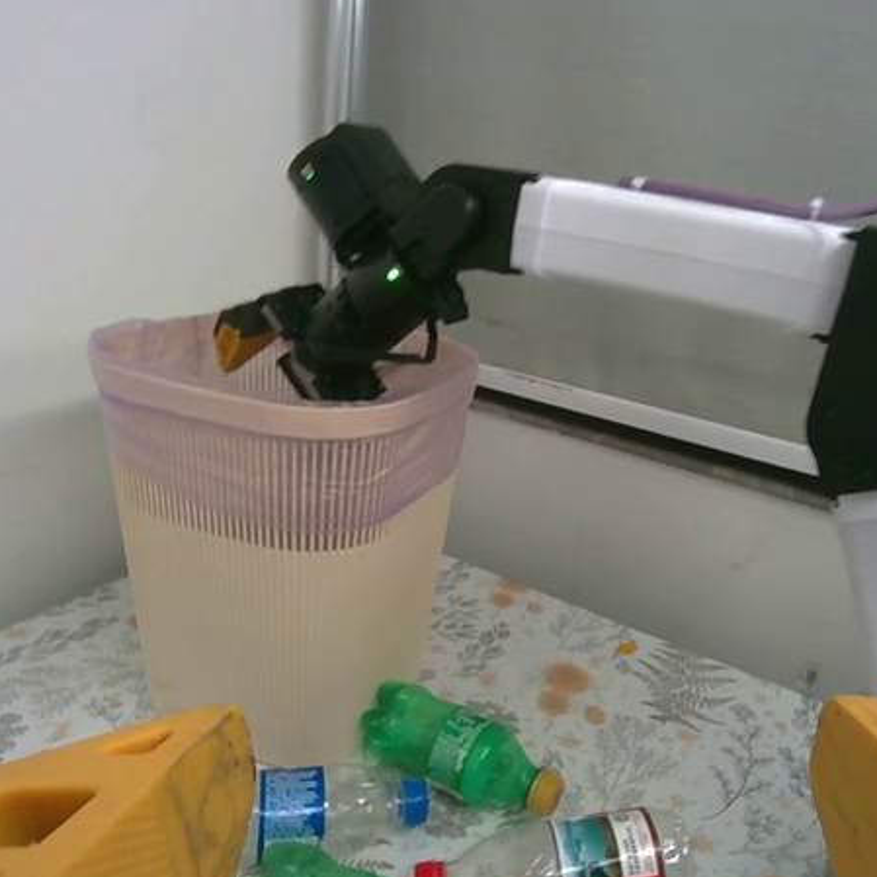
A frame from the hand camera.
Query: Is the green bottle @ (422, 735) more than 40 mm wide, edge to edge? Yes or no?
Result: Yes
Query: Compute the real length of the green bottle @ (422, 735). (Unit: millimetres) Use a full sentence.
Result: The estimated length of the green bottle @ (422, 735) is 156 mm.
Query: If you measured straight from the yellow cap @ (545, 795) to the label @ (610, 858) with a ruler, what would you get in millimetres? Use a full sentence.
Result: The straight-line distance between the yellow cap @ (545, 795) and the label @ (610, 858) is 85 mm.
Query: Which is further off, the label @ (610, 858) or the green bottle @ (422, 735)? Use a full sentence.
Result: Depth comparison of the label @ (610, 858) and the green bottle @ (422, 735): the farther is the green bottle.
